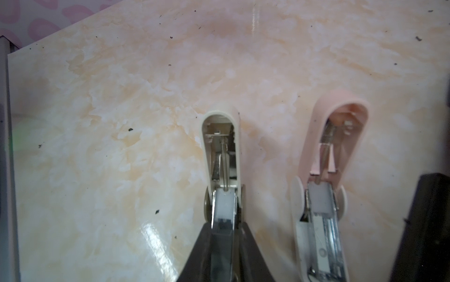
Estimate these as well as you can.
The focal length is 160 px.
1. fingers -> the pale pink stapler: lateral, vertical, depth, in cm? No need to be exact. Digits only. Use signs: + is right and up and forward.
6, 6, 1
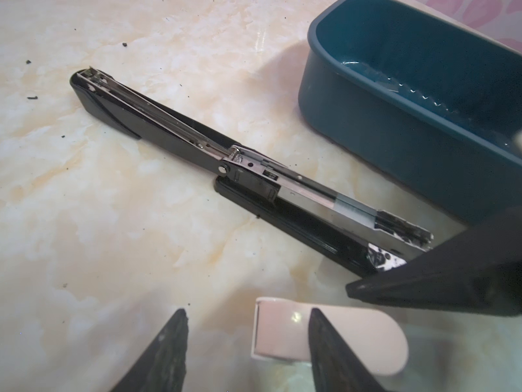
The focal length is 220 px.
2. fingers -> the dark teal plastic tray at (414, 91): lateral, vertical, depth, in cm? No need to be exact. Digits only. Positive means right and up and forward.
21, 7, 22
